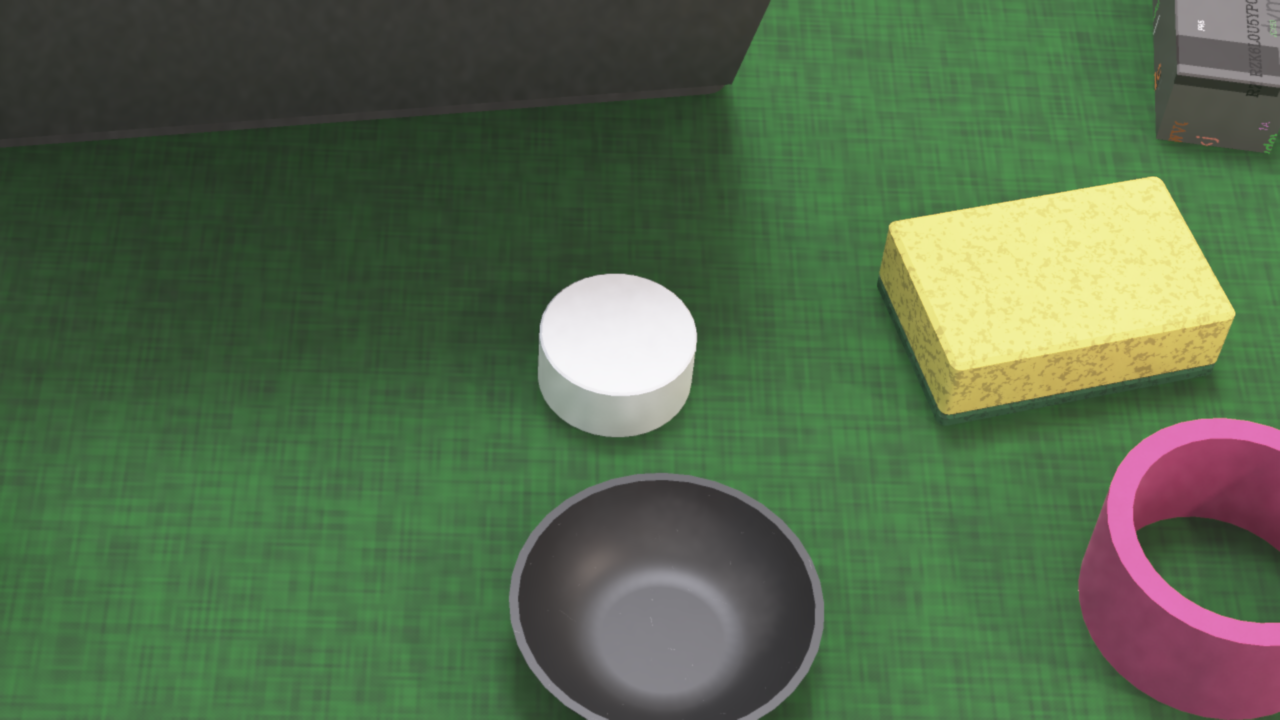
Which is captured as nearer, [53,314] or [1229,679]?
[1229,679]

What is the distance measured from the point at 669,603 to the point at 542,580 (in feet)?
0.152

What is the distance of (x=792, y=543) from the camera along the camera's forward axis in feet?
2.682

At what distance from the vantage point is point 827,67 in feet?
3.293

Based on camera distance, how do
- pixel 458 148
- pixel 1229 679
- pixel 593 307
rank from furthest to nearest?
pixel 458 148, pixel 593 307, pixel 1229 679

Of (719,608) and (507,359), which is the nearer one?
(719,608)

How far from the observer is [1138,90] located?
1.007m

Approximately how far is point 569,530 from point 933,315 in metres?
0.160

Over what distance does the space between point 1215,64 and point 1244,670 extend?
0.926 feet

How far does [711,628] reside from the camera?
2.698 feet

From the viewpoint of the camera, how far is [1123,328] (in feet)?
2.873

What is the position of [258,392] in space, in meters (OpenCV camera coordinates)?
(-0.141, 0.012, 0.879)

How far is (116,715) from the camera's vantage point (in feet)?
2.598

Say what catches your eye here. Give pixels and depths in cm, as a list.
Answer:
- sponge (1052,300): 88.2 cm

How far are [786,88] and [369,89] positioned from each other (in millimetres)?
177

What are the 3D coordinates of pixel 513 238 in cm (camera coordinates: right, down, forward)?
(-5.0, -4.8, 93.3)

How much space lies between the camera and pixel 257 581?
32.59 inches

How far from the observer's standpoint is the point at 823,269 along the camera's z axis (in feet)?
3.062
